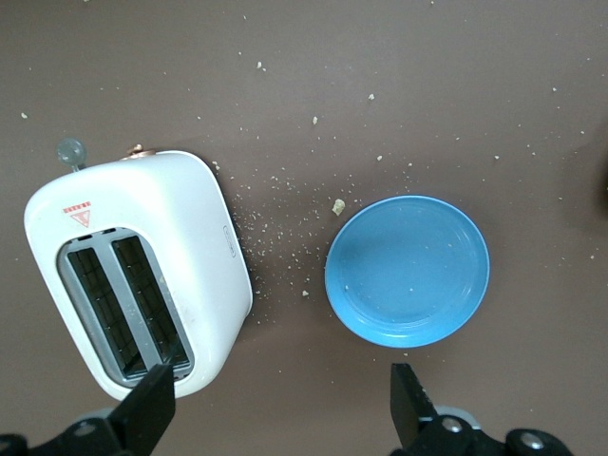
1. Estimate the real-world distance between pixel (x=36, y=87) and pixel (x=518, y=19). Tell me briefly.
Between pixel (x=36, y=87) and pixel (x=518, y=19), the distance is 21 inches.
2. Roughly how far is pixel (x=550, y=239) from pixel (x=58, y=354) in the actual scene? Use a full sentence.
The segment joining pixel (x=550, y=239) and pixel (x=58, y=354) has a length of 27 inches.
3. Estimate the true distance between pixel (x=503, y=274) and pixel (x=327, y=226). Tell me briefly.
The distance separating pixel (x=503, y=274) and pixel (x=327, y=226) is roughly 9 inches.
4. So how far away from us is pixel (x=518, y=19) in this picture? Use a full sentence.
In this image, the depth of pixel (x=518, y=19) is roughly 15 inches.
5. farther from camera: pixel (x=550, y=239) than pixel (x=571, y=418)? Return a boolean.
False
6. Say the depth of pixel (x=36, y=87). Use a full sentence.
The distance between the camera and pixel (x=36, y=87) comes out to 17 inches.
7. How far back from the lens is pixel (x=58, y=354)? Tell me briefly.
The distance between the lens and pixel (x=58, y=354) is 20 inches.
